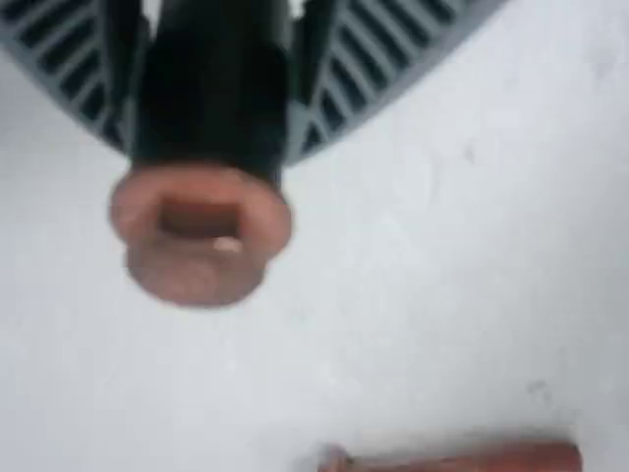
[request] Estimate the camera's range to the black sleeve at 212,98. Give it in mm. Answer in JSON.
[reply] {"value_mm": 106}
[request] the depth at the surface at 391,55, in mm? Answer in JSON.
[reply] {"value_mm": 97}
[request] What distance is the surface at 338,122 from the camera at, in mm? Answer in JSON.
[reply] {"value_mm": 117}
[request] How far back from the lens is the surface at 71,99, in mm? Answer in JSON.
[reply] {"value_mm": 108}
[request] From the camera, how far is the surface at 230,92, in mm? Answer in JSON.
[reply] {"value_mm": 107}
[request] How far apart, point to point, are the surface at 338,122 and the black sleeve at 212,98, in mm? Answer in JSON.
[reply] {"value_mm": 33}
